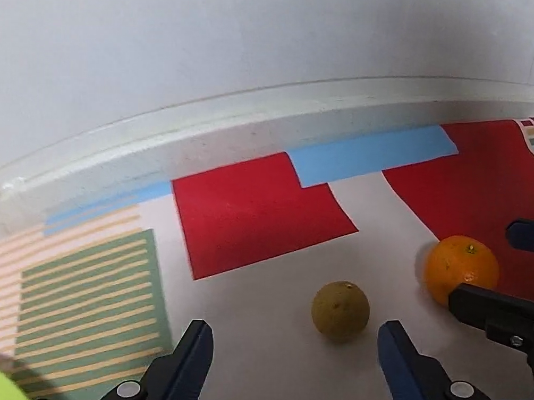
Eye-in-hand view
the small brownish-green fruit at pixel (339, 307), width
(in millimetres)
27
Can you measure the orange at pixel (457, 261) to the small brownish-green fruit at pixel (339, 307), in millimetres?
65
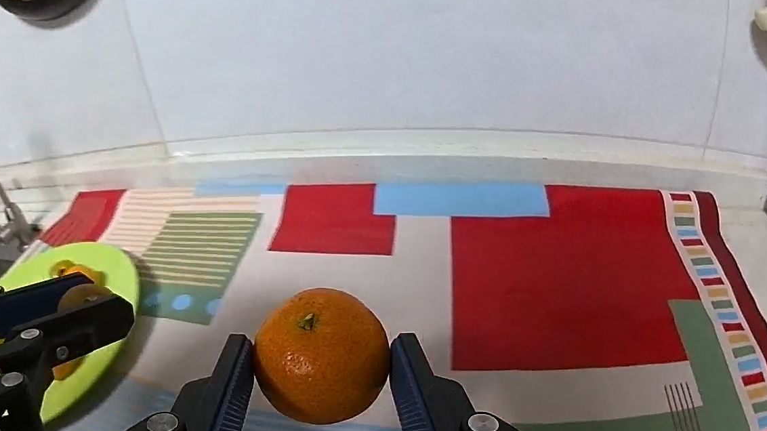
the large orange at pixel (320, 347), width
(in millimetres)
38
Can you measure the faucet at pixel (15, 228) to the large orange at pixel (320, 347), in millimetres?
524
